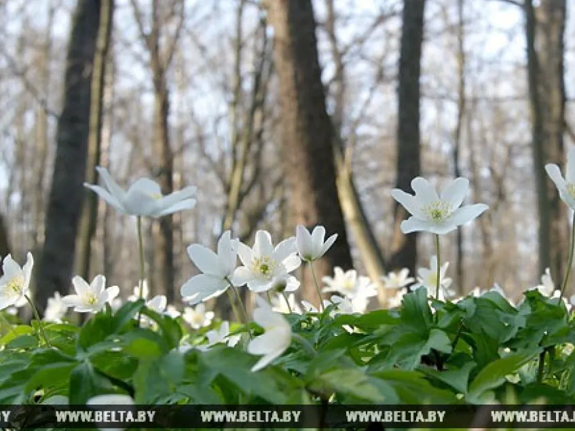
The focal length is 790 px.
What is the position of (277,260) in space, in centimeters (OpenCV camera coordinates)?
(-2, 8, 132)

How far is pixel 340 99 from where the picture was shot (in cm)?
1318

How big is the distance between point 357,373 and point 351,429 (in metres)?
0.20

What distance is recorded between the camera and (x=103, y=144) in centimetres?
1877

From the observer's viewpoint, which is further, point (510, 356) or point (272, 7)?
point (272, 7)

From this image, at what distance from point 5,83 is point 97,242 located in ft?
36.2

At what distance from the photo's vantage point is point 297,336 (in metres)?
0.92

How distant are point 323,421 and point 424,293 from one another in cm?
30

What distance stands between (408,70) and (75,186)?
2.87m

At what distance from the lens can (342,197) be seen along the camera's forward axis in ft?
18.0

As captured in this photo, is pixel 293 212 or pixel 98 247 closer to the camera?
pixel 293 212

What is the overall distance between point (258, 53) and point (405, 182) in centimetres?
433

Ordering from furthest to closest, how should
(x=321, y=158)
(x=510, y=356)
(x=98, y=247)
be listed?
(x=98, y=247), (x=321, y=158), (x=510, y=356)

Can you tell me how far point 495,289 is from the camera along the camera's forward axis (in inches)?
58.5

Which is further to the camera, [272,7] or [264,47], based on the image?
[264,47]

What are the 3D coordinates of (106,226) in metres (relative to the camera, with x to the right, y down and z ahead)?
(-4.18, 0.25, 18.43)

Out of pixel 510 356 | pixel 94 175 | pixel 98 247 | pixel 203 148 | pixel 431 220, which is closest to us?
pixel 510 356

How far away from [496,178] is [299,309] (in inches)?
399

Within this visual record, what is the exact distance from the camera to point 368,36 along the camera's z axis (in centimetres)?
1027

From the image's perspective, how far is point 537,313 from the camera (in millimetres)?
1067

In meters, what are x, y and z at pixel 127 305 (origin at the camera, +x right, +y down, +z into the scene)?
(-0.19, 0.11, 0.96)

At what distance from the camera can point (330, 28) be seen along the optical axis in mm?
10594

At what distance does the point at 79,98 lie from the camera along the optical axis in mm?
6653
